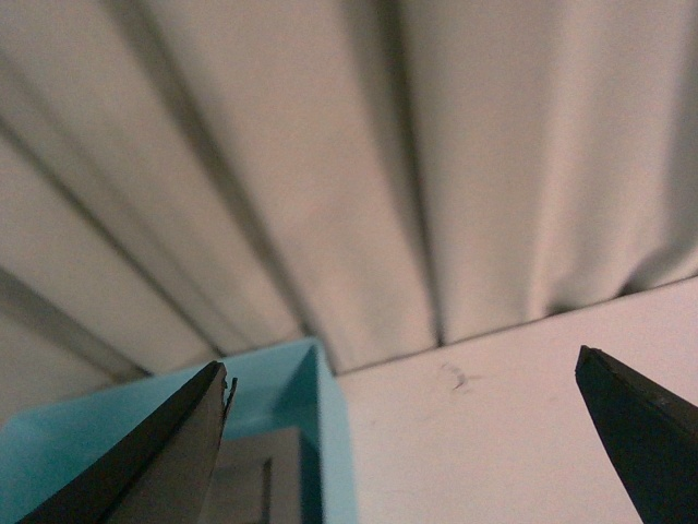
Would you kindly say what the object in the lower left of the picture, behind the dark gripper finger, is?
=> It is a light blue, open-topped box or bin with a greyish item inside.
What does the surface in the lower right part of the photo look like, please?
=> A pale, flat surface with a small dark mark
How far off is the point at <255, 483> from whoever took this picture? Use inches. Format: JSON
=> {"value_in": 12.8}
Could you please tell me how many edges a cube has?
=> Twelve edges
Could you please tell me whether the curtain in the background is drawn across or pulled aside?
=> Drawn across
